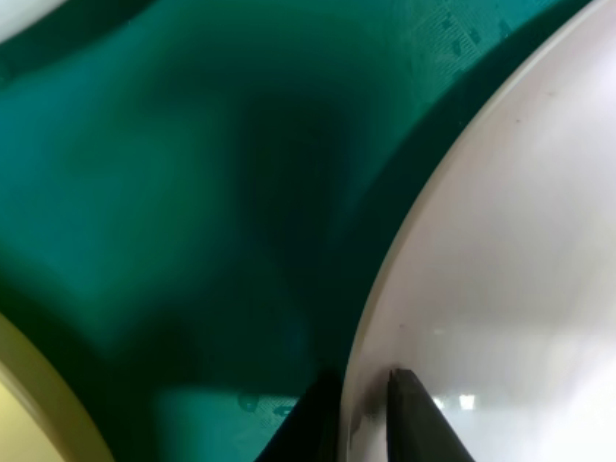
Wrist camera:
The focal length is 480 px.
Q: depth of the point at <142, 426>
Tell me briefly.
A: The camera is 10.7 cm from the point at <142, 426>.
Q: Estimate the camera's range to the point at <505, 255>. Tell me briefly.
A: It's about 8.9 cm away.
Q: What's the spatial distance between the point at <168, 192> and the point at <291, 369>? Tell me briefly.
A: That's roughly 4.3 cm.
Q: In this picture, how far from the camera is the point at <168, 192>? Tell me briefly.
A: Estimated at 9.4 cm.
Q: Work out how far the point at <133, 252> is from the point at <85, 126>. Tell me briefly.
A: Around 2.5 cm, point to point.
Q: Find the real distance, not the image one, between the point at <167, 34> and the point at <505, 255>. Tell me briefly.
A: Roughly 7.5 cm in a straight line.
